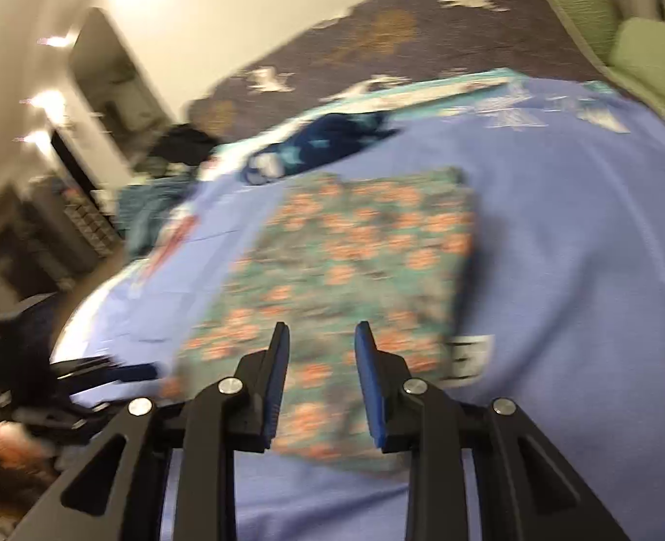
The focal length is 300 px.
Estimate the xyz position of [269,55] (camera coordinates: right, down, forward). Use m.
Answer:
(-0.300, -1.043, 1.166)

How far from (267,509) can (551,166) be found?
0.39 m

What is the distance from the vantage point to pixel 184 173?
1.14m

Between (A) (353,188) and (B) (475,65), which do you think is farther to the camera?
(B) (475,65)

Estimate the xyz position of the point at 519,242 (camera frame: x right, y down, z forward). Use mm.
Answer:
(143, -20, 197)

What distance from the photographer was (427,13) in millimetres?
778

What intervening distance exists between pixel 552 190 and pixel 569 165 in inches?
2.50

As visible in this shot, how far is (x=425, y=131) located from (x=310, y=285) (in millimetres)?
339

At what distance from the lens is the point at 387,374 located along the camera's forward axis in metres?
0.09

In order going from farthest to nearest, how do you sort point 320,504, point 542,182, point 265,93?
point 265,93 > point 542,182 > point 320,504

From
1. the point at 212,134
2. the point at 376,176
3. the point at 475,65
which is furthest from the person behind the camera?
the point at 212,134

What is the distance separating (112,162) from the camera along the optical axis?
8.153 feet

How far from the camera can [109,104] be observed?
2.62m

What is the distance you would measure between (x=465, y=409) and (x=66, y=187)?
4.84 m

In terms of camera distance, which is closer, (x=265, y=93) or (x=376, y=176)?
(x=376, y=176)

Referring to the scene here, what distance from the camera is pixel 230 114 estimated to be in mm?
1327

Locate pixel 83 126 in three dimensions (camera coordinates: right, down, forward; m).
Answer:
(-2.762, -1.562, 2.156)

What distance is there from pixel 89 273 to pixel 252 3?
4193 millimetres

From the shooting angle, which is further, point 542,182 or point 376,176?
point 376,176

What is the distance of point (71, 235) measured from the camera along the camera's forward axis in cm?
315.3

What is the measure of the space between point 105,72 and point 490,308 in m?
4.37

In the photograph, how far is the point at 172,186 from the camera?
1.06 metres

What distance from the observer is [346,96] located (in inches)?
35.36
